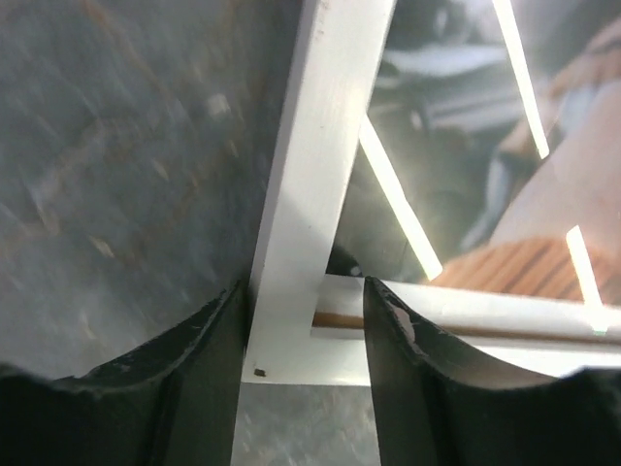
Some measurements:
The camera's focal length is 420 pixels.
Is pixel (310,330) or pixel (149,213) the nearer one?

Pixel (149,213).

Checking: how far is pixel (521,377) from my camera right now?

Roughly 64 mm.

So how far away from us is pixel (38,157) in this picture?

Roughly 121 mm.

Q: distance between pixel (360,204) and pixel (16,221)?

Roughly 109 mm.

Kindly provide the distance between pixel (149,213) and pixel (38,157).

Roughly 34 mm.

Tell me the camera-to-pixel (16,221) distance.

Roughly 126 mm.

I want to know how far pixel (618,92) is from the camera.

Roughly 152 mm.

